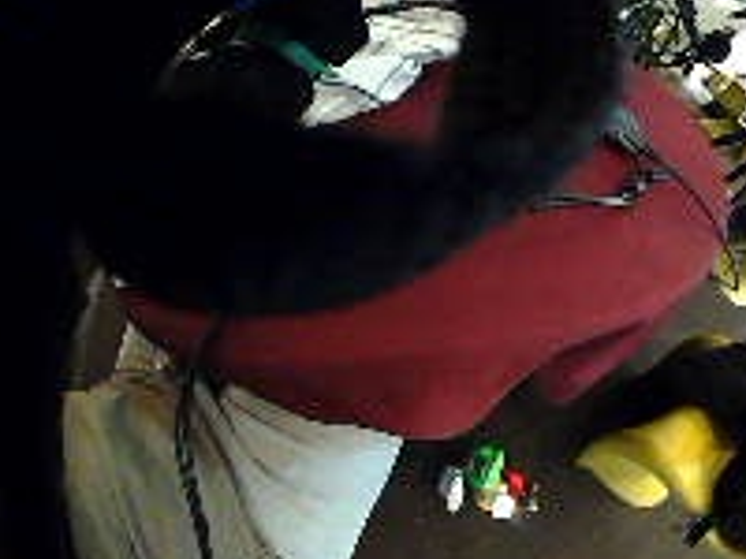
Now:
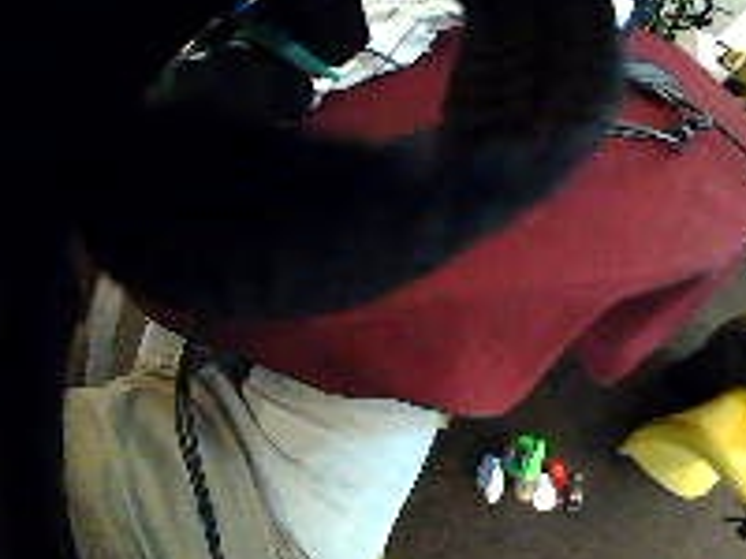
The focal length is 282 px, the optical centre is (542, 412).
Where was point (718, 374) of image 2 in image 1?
[668, 394]
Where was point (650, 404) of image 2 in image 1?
[605, 420]
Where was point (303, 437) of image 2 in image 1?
[278, 450]
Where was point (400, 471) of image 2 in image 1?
[368, 482]
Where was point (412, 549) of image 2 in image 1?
[379, 555]
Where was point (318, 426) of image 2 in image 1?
[291, 440]
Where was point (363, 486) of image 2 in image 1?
[334, 496]
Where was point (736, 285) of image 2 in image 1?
[694, 307]
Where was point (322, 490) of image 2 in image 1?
[296, 499]
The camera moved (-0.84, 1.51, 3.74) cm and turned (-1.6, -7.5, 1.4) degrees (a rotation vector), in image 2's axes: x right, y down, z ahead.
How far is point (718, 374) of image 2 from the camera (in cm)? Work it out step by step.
In image 1: (668, 394)
Lens distortion: too large to triangulate
Depth ≈ 67.4 cm
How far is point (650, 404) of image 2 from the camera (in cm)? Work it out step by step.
In image 1: (605, 420)
Lens distortion: small
Corrected for the turn = (605, 420) rotated by (1.6, 7.5, -1.4) degrees = (645, 410)
Parallax in y = 410 − 404 = 6 px, too small to triangulate
Depth ≈ 102.1 cm
